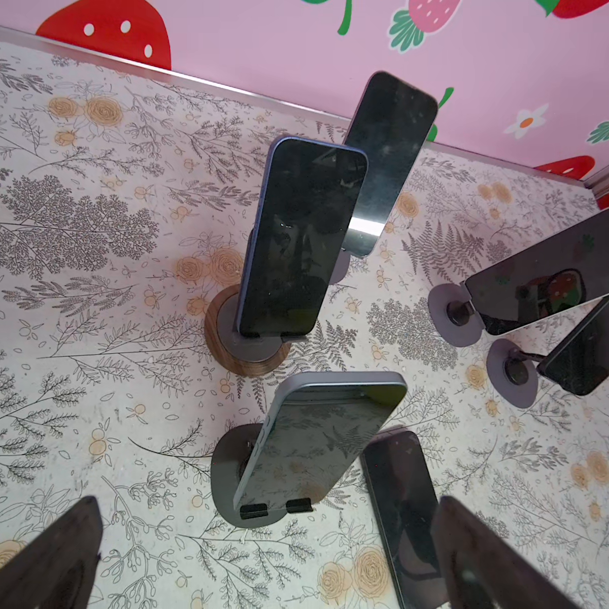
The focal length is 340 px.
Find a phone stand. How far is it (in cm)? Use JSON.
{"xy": [248, 356], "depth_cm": 34.0}
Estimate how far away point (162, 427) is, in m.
0.306
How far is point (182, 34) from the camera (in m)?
0.427
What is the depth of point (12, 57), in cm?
37.7
